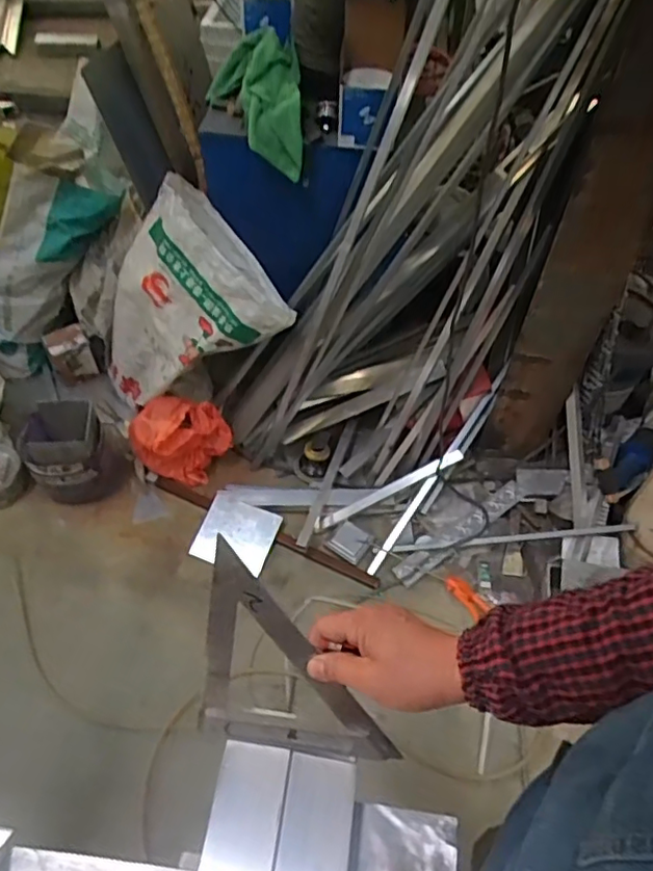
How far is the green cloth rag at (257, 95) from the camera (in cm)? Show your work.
Opposite edges: (269, 25), (269, 164)
Real size: about 31.6 cm
Size in the image = 164 - 25 = 139 px
Focal length: about 620 px
Distance from the camera = focal length * real size / size in the image = 620 * 31.6 / 139 = 140.9 cm
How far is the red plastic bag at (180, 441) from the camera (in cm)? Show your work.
Opposite edges: (129, 441), (232, 441)
Real size: about 27.8 cm
Size in the image = 232 - 129 = 103 px
Distance from the camera = focal length * real size / size in the image = 620 * 27.8 / 103 = 167.3 cm
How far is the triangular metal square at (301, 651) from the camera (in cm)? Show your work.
Opposite edges: (217, 536), (401, 757)
Real size: about 26.6 cm
Size in the image = sqrt((401 - 217)^2 + (757 - 536)^2) = 288 px
Distance from the camera = focal length * real size / size in the image = 620 * 26.6 / 288 = 57.3 cm
